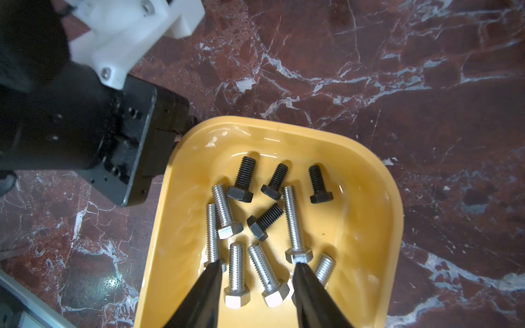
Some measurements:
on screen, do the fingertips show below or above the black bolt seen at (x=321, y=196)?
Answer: below
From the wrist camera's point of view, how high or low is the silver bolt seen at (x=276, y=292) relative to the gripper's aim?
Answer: down: 7.9 cm
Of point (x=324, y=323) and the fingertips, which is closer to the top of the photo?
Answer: the fingertips
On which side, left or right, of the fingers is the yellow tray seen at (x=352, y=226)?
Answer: right
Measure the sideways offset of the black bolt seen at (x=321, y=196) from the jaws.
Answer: right: 5.7 cm
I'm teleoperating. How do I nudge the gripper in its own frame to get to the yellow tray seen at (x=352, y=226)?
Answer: right: 8.3 cm; down: 2.8 cm; forward: 6.0 cm
